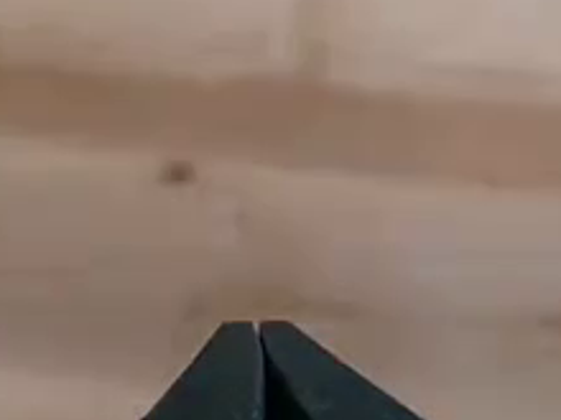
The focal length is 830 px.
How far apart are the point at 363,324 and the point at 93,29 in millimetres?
78

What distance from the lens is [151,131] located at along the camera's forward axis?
0.159 metres

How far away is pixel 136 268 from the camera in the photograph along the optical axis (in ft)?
0.508

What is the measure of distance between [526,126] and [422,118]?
19 millimetres

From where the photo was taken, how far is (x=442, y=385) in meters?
0.153

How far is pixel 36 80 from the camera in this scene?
16.0 centimetres

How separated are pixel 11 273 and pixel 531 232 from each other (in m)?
0.098

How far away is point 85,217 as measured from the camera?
0.512ft

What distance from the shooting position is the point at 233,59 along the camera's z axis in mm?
162

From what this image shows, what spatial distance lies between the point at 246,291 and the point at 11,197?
4.9cm

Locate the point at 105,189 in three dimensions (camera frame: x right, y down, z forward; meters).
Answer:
(-0.034, -0.004, 0.157)

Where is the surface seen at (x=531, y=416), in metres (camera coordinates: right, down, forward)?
(0.044, 0.037, 0.152)

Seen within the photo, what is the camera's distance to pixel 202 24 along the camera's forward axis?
0.163 meters

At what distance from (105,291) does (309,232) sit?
0.131 ft

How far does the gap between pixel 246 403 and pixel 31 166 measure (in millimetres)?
94

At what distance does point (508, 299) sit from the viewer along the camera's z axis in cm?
15.6

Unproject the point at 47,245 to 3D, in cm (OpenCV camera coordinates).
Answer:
(-4.5, 0.7, 15.5)

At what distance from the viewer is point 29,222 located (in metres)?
0.155
